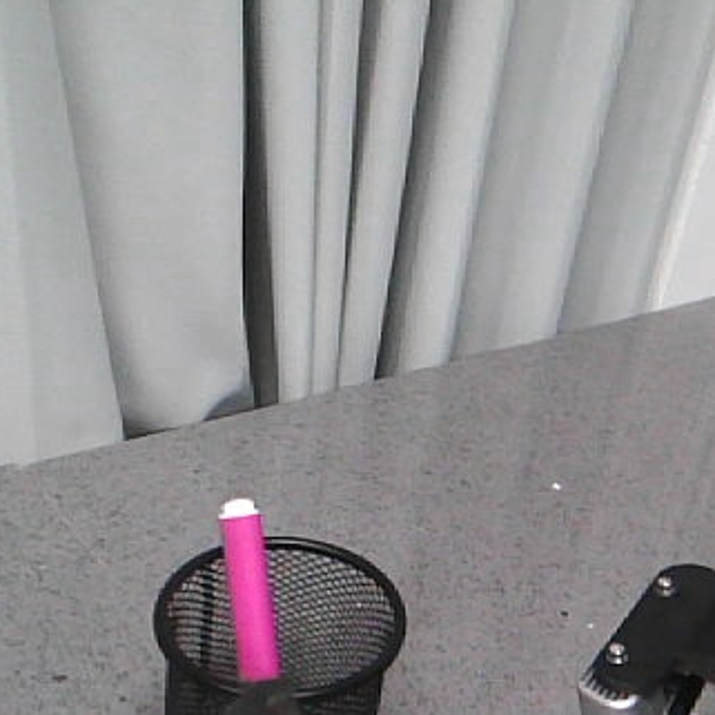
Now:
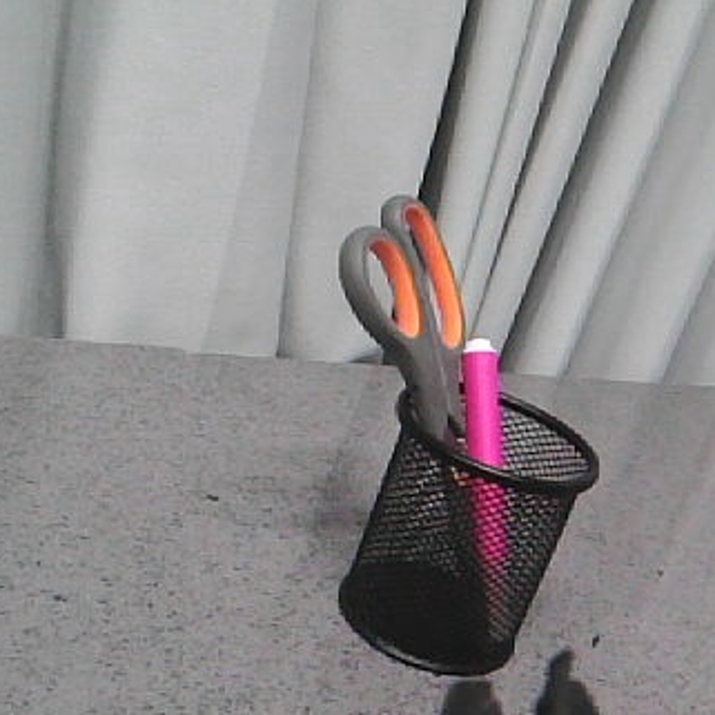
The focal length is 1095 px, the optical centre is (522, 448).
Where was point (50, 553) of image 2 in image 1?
out of view
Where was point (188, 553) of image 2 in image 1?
out of view
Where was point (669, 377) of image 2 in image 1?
[565, 321]
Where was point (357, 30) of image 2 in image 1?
[122, 72]
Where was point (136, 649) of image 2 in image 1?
out of view
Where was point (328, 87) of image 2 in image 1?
[106, 141]
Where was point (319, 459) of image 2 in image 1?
hidden
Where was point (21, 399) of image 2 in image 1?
out of view
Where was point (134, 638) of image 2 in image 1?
out of view
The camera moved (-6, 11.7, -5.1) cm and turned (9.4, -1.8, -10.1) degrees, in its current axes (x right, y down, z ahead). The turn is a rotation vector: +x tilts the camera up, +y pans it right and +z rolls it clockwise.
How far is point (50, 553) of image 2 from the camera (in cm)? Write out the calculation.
Match in image 1: out of view, so can't triangulate
Estimated depth ≈ 43.3 cm
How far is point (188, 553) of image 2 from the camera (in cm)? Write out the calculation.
Match in image 1: out of view, so can't triangulate
Estimated depth ≈ 46.6 cm
